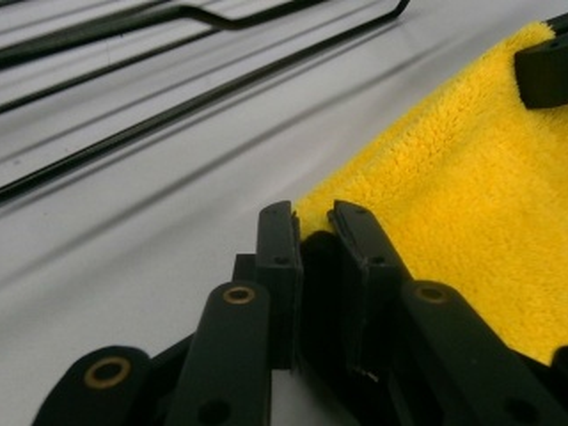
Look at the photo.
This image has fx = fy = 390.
Input: Estimate depth: the spot at pixel (38, 135). I need it in centimeters.
Output: About 12.7 cm
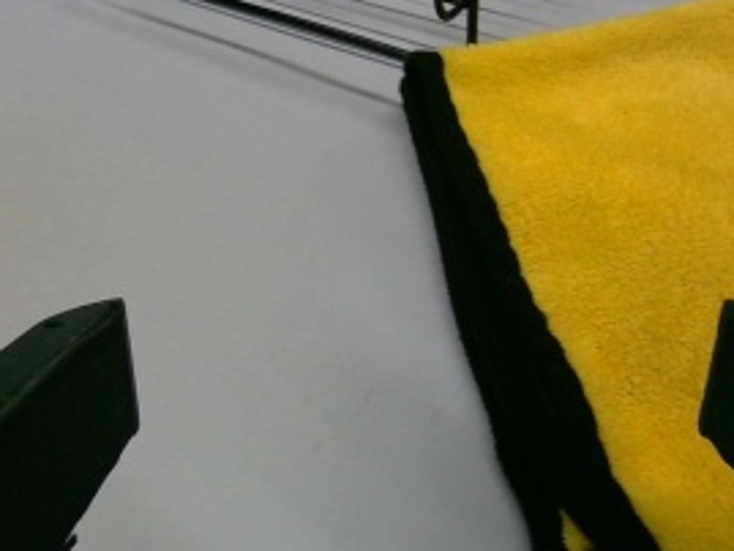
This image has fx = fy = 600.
Input: Estimate depth: the spot at pixel (601, 42). I need it in centimeters.
Output: About 22.7 cm
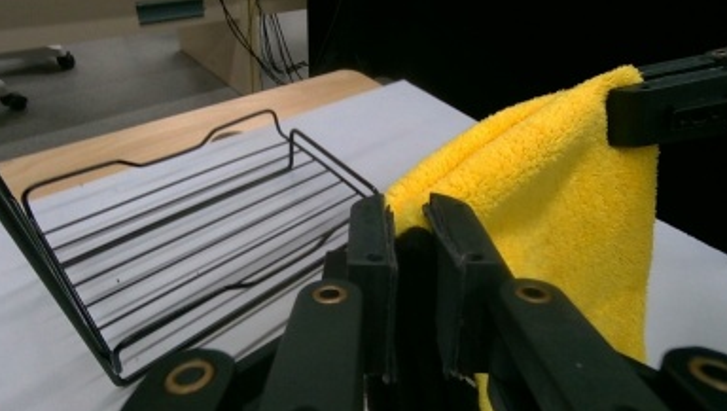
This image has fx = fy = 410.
Input: Estimate depth: the spot at pixel (373, 84). I need it in centimeters.
Output: About 59.0 cm
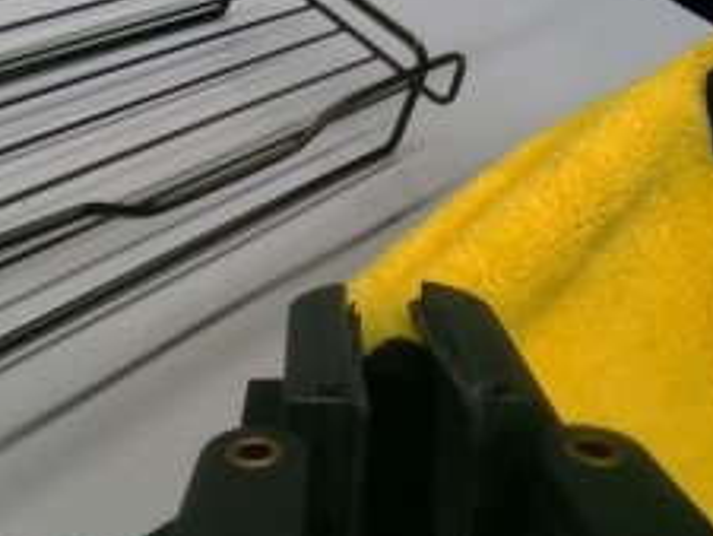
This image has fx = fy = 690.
Input: Estimate depth: the spot at pixel (635, 118). I need it in centimeters.
Output: About 14.8 cm
